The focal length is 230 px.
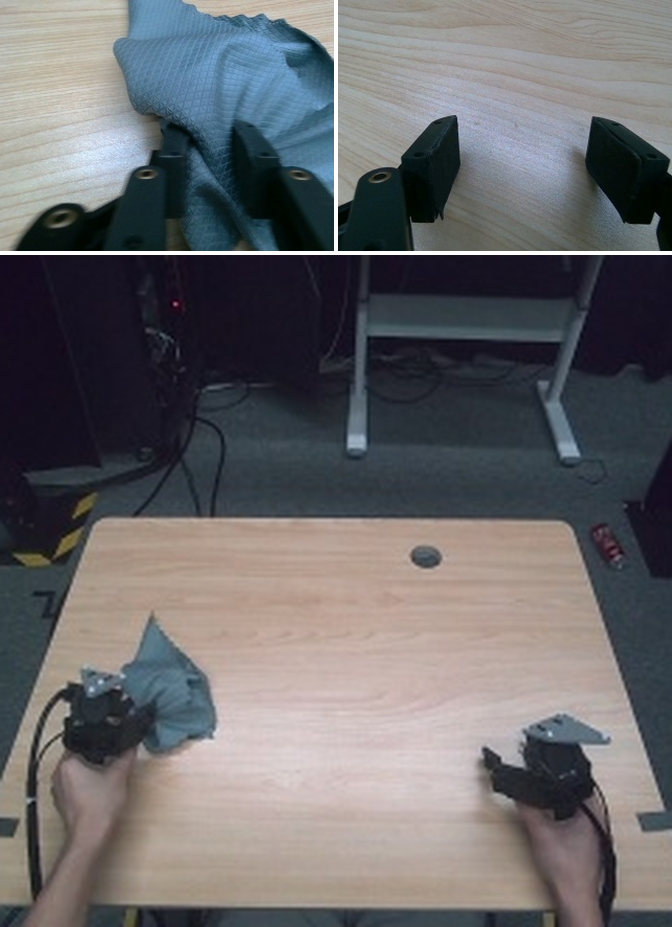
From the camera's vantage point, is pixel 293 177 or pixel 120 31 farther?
pixel 120 31

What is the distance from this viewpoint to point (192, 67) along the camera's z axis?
9.0 cm

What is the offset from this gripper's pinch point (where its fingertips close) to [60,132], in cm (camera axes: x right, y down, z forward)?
(-7.4, -0.4, 0.8)

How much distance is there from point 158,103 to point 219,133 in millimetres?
27

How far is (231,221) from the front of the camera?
0.078 metres

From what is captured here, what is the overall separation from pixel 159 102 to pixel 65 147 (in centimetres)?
5.9

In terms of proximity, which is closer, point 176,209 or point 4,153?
point 176,209

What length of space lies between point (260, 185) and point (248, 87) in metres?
0.046

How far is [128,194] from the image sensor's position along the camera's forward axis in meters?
0.062

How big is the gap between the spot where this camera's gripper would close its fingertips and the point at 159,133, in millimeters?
24

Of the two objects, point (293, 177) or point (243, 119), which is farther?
point (243, 119)

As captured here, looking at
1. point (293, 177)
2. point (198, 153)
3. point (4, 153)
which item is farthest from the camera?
point (4, 153)

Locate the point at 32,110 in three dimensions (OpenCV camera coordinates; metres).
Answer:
(-0.071, -0.008, 0.127)

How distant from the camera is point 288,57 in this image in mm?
110

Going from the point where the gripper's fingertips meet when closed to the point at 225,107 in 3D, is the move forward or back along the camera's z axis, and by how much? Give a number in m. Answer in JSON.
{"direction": "back", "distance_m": 0.019}

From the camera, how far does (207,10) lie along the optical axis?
159 mm

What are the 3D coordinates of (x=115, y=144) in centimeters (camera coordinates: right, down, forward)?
(-2.5, 1.0, 11.5)

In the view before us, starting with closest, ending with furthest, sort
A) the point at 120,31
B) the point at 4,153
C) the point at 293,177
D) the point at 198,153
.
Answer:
the point at 293,177
the point at 198,153
the point at 4,153
the point at 120,31

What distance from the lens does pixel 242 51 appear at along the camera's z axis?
9.8 cm

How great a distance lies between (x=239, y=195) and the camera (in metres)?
0.079

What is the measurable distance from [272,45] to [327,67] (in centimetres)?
3.1

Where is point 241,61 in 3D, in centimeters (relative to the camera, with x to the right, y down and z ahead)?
(3.3, -2.9, 9.9)

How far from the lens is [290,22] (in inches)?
5.89

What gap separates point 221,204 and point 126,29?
0.126 meters

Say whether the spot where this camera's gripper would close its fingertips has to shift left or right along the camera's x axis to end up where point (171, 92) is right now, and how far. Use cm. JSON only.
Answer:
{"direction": "left", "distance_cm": 1.8}

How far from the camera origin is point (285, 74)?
0.101 meters

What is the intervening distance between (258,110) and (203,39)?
39mm
